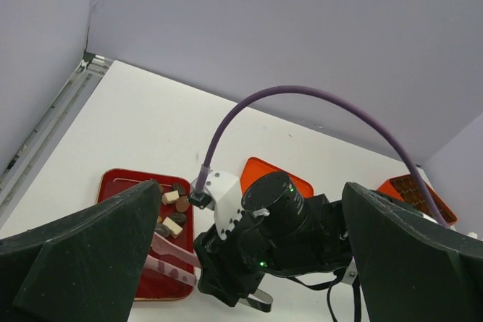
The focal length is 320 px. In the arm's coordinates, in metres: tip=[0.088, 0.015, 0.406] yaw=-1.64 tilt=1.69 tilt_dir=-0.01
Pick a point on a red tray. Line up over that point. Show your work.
Red tray: at (161, 287)
Where the gripper would land: below the image
Gap right in the image ≈ 0.011 m
Gap up in the image ≈ 0.112 m
Image right, in the arm's axes = (cos(yaw), sin(yaw)) = (cos(-1.64), sin(-1.64)) = (-0.069, -0.998)
Image up, in the arm's axes = (-sin(yaw), cos(yaw)) = (0.998, -0.069)
Move = gap right × image right + gap up × image up = 0.011 × (-0.069, -0.998) + 0.112 × (0.998, -0.069) = (0.111, -0.019) m
New position = tip + move = (0.088, 0.015) + (0.111, -0.019) = (0.199, -0.004) m
Distance to move = √(0.111² + (-0.019)²) = 0.113 m
Lined up to begin with (within 0.02 m)? 0.113 ≥ 0.02, so no
